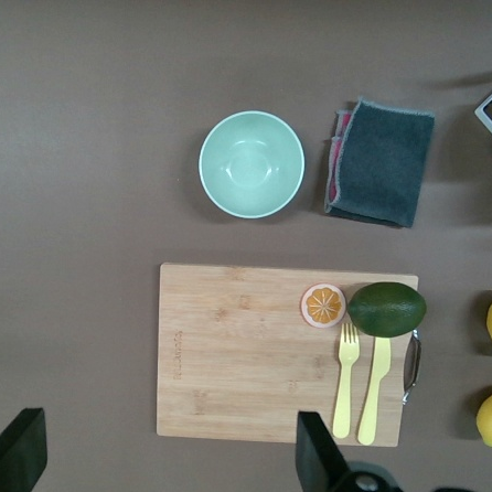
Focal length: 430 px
will need to grip the blue bowl near (250, 160), how wide is it
A rough figure will do. Say it as you would aloud. Twelve centimetres
Depth to the cutting board, please. A rough figure will do. Say it as you would aloud. Fifty-six centimetres
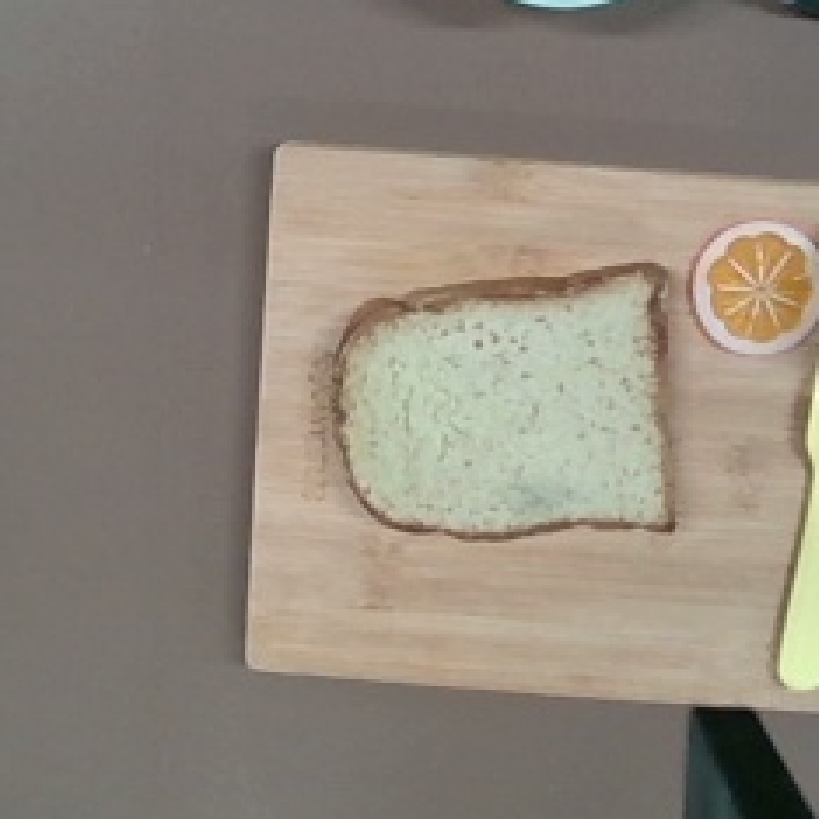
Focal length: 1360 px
will need to grip the slice near (502, 414), how wide is it
A rough figure will do. Say it as you would aloud. Fourteen centimetres
Depth to the cutting board near (579, 610), please. A rough figure will do. Say it as you would aloud. Sixty centimetres
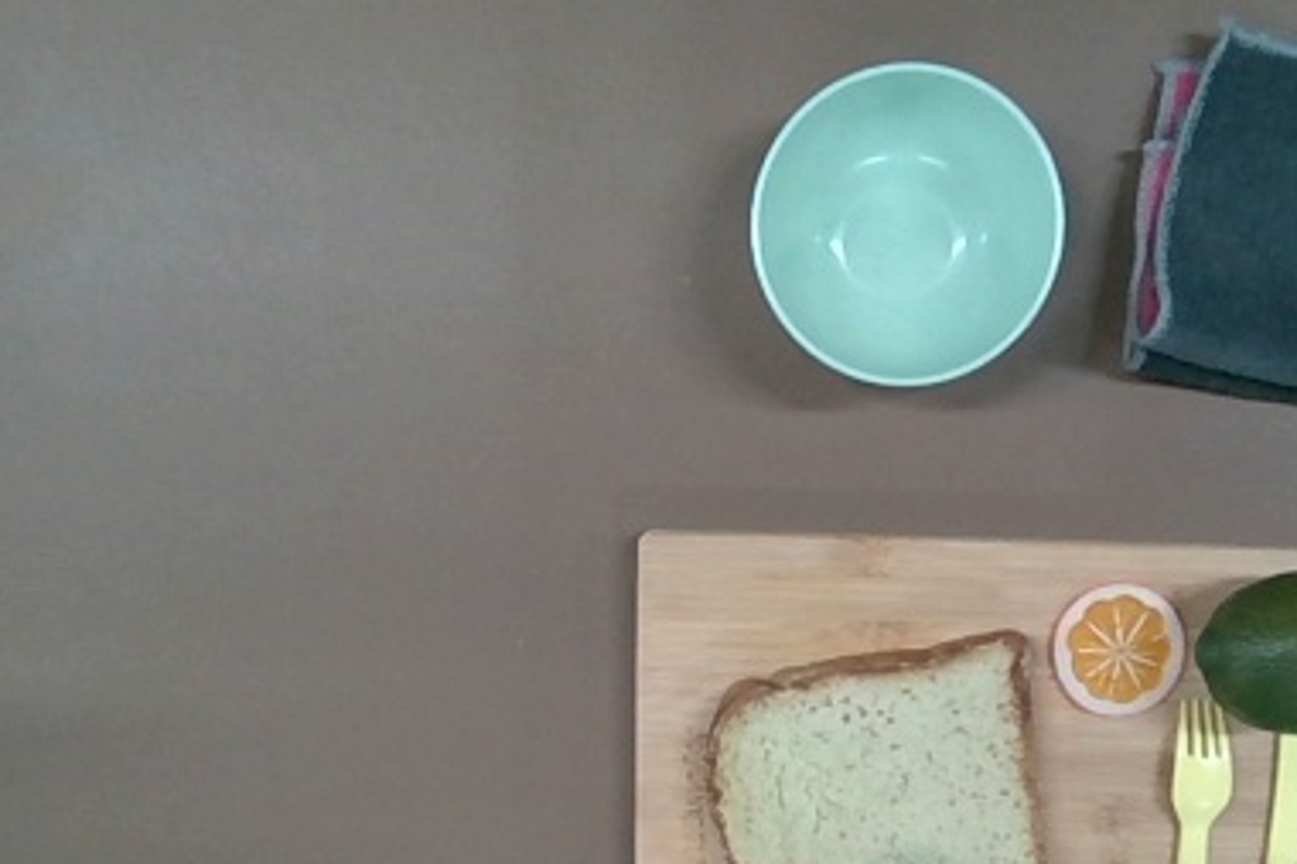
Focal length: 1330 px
Depth to the slice near (868, 783), please. A rough figure will do. Say it as you would aloud. Fifty-seven centimetres
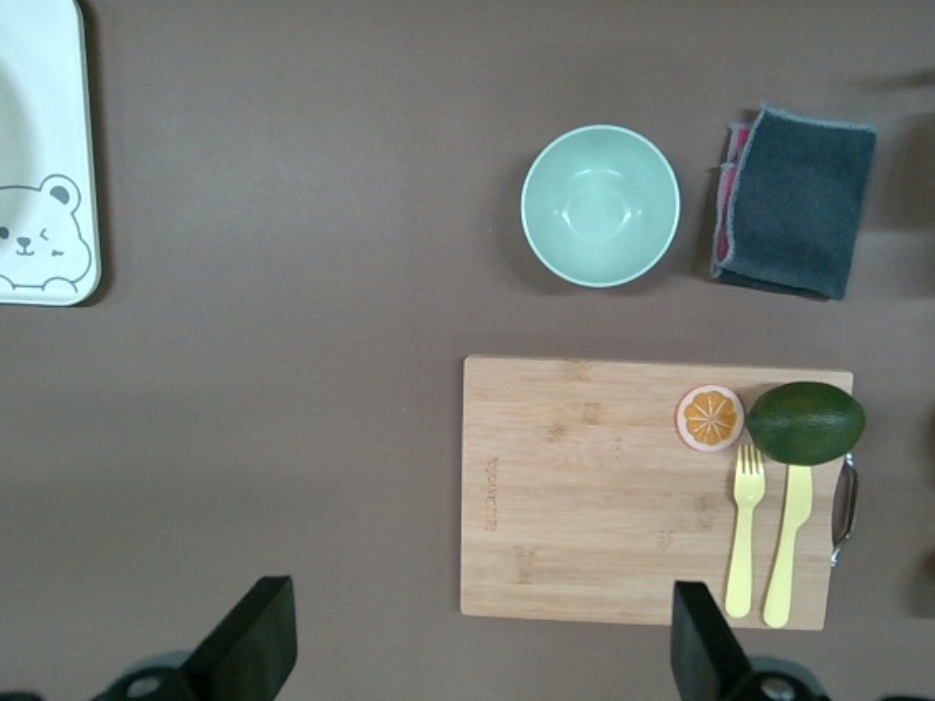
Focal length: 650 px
Depth to the white plate near (47, 195), please. A rough figure will do. Say it as you would aloud. Fifty-five centimetres
